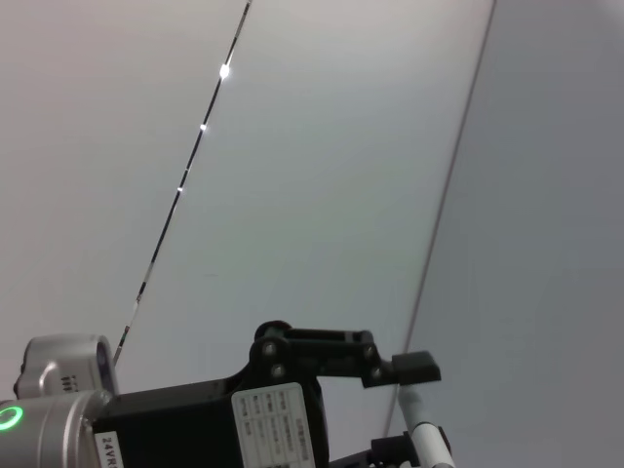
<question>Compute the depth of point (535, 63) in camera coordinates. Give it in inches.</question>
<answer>about 30.6 in</answer>
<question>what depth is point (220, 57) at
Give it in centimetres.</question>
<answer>about 75.3 cm</answer>
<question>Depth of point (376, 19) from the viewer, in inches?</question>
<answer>about 33.6 in</answer>
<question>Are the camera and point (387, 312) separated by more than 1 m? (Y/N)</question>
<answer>N</answer>
